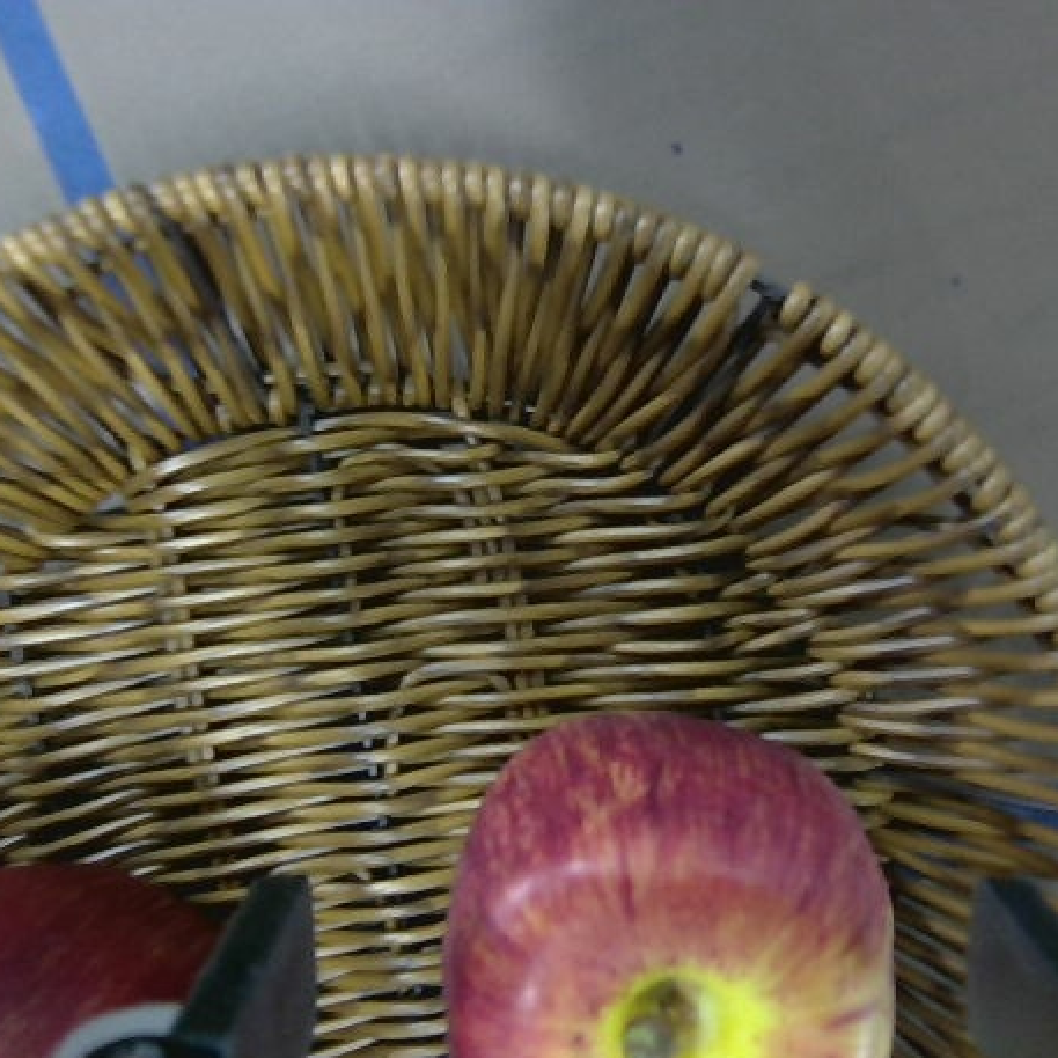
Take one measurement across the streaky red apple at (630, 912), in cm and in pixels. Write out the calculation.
Actual size ≈ 6.1 cm
Edge pixels: (450, 912), (892, 912)
Size in the image = 892 - 450 = 442 px
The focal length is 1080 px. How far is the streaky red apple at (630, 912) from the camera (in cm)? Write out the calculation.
Distance from the camera = focal length * actual size / size in the image = 1080 * 6.1 / 442 = 14.9 cm
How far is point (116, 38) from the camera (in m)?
0.186
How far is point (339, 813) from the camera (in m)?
0.200
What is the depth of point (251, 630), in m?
0.197
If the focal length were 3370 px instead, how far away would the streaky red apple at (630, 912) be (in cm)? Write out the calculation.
Distance from the camera = focal length * actual size / size in the image = 3370 * 6.1 / 442 = 46.5 cm
